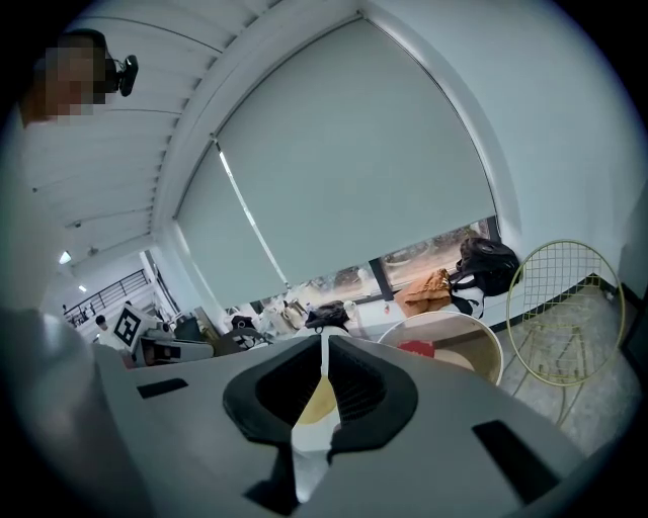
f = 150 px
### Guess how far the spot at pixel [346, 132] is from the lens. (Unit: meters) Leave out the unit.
0.800

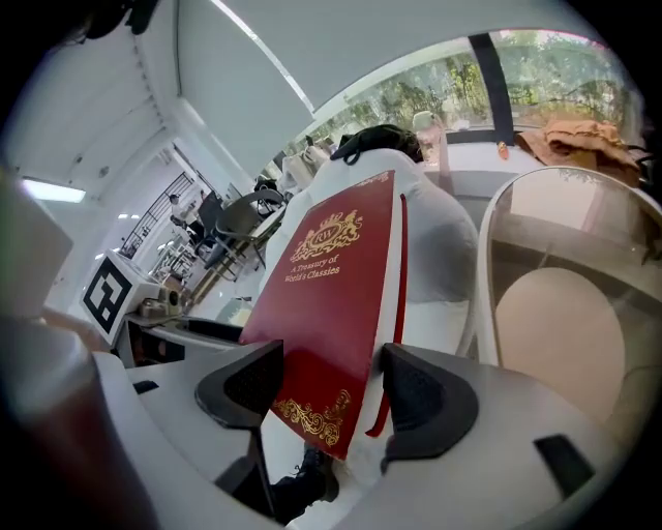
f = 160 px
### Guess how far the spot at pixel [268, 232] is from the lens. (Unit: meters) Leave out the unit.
0.965

